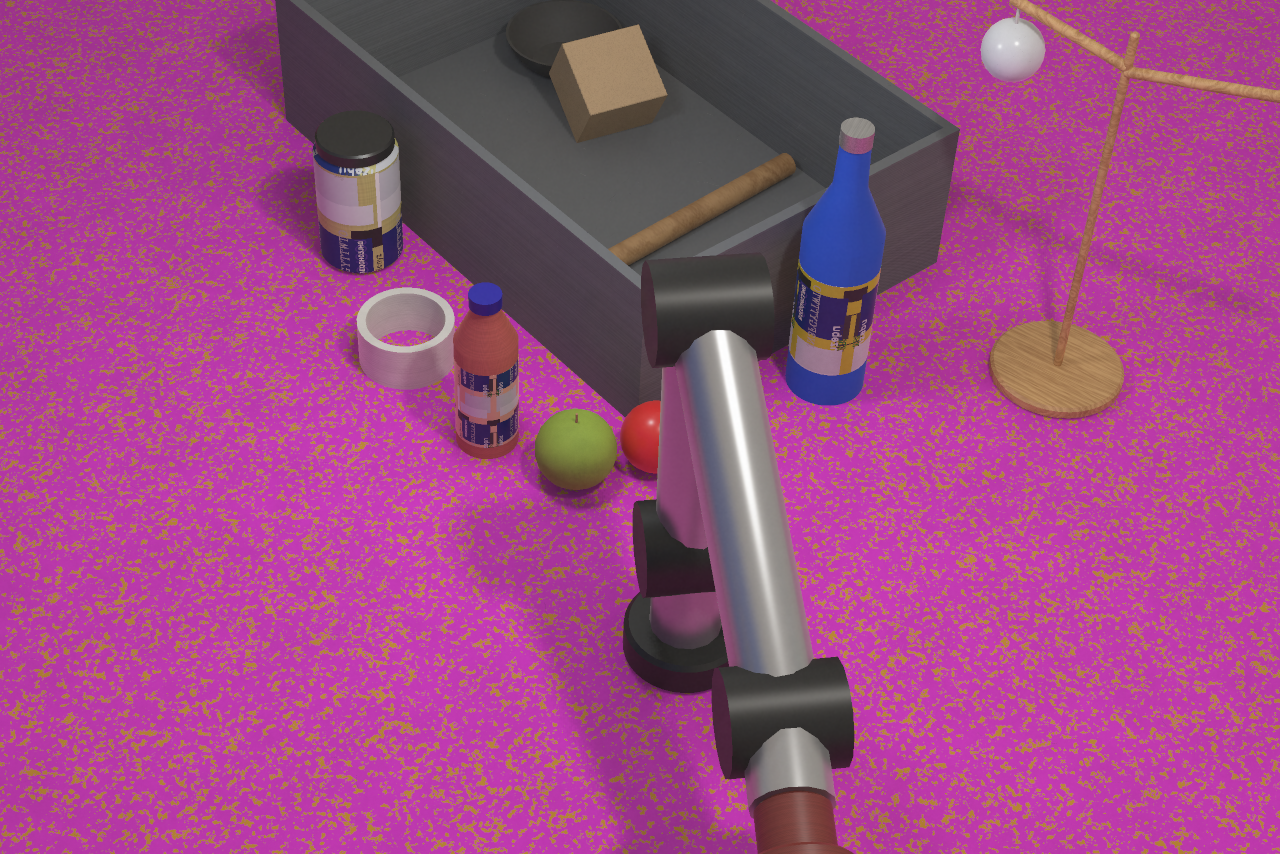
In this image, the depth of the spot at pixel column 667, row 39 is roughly 2.43 meters.
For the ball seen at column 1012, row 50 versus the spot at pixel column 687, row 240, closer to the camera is the ball seen at column 1012, row 50.
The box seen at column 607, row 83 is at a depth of 2.31 meters.
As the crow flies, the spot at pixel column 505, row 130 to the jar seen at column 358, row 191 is 0.30 meters.
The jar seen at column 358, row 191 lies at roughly 2.12 meters from the camera.
